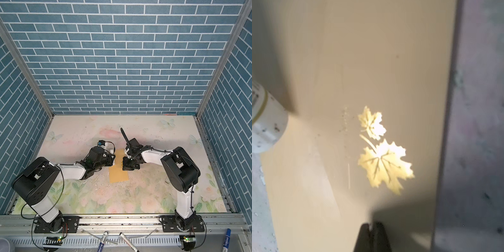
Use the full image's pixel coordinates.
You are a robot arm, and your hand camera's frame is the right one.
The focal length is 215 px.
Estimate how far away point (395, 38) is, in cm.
6.5
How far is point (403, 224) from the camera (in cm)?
8.6
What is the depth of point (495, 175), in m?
0.063
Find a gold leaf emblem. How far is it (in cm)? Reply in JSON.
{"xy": [384, 152], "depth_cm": 8.1}
